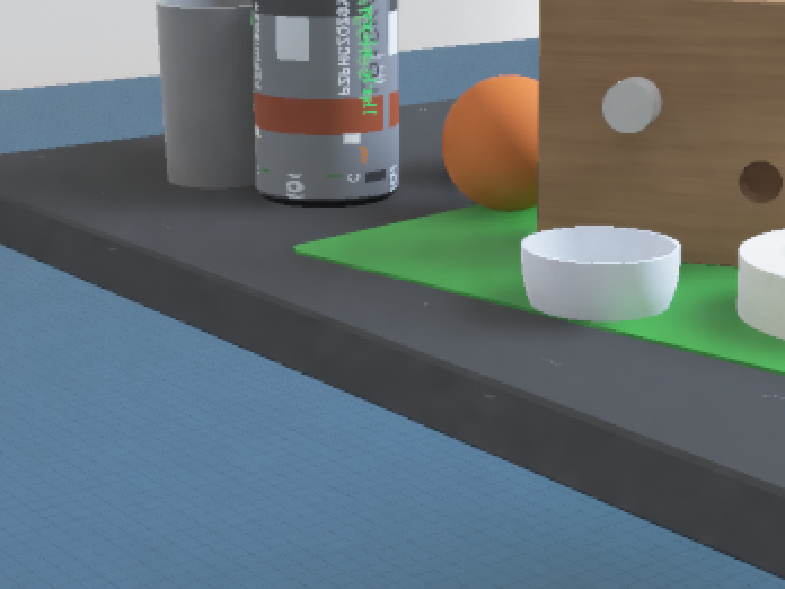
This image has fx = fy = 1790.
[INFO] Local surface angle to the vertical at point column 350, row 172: 0°
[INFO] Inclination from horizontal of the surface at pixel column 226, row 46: 88°
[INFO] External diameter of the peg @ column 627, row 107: 2 cm
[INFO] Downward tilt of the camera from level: 15°
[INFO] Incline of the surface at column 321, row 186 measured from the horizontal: 90°
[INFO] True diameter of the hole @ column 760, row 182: 2 cm
